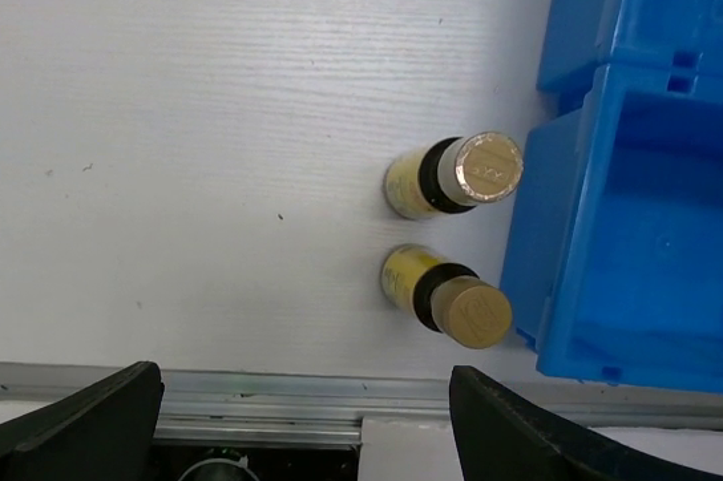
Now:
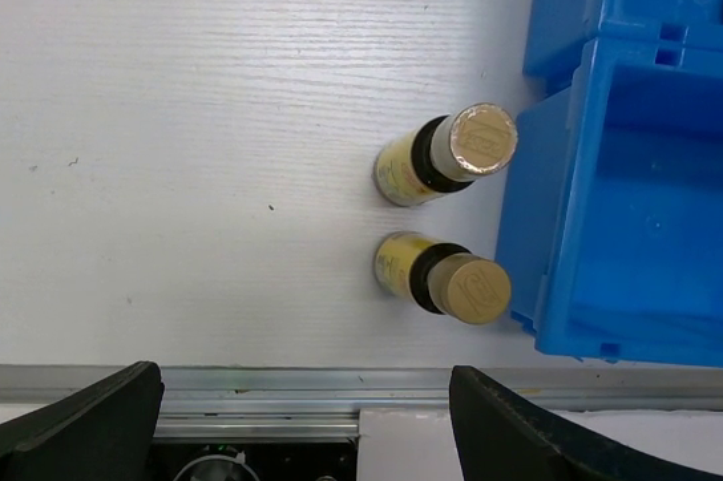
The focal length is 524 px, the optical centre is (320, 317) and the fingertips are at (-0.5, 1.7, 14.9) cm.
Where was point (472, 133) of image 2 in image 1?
[477, 161]
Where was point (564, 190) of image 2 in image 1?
[570, 215]
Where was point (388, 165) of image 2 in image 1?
[397, 181]
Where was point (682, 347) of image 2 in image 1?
[683, 373]
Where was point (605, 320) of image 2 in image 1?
[609, 341]
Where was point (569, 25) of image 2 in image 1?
[583, 47]
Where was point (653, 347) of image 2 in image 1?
[654, 372]
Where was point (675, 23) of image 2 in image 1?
[689, 50]
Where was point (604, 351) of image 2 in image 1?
[605, 374]
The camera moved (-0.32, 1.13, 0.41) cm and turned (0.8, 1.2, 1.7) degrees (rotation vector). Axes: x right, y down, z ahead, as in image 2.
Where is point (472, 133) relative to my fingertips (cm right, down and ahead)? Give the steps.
Same point in image 1: (477, 161)
Lens distortion: small
Without the rotation = (477, 161) rotated by (-0.8, -1.2, -1.7) degrees = (460, 165)
Parallax in y = 165 − 133 = 32 px
Pixels from centre = 165 − 317 = -152 px
Depth = (focal length × move down − pixels from centre × move ahead) / parallax = (524 × 1.13 − (-152) × 0.41) / 32 = (592.12 − (-62.32)) / 32 = 654.44 / 32 = 20.5 cm
Right of the camera = (x − centre x) × depth / focal length = (472 − 320) × 20.5 / 524 = 5.9 cm
Down from the camera = (y − centre y) × depth / focal length = (133 − 317) × 20.5 / 524 = -7.2 cm
From the fingertips = (right, down, depth) − fingertips = (5.9, -7.2, 20.5) − (-0.5, 1.7, 14.9) = (6.4, -8.9, 5.6) cm
Between the fingers? no
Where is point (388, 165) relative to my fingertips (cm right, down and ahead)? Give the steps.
Same point in image 1: (397, 181)
Lens distortion: small
Without the rotation = (397, 181) rotated by (-0.8, -1.2, -1.7) degrees = (382, 187)
Parallax in y = 187 − 165 = 22 px
Pixels from centre = 187 − 317 = -130 px
Depth = (focal length × move down − pixels from centre × move ahead) / parallax = (524 × 1.13 − (-130) × 0.41) / 22 = (592.12 − (-53.3)) / 22 = 645.42 / 22 = 29.3 cm
Right of the camera = (x − centre x) × depth / focal length = (388 − 320) × 29.3 / 524 = 3.8 cm
Down from the camera = (y − centre y) × depth / focal length = (165 − 317) × 29.3 / 524 = -8.5 cm
From the fingertips = (right, down, depth) − fingertips = (3.8, -8.5, 29.3) − (-0.5, 1.7, 14.9) = (4.3, -10.2, 14.4) cm
Between the fingers? no
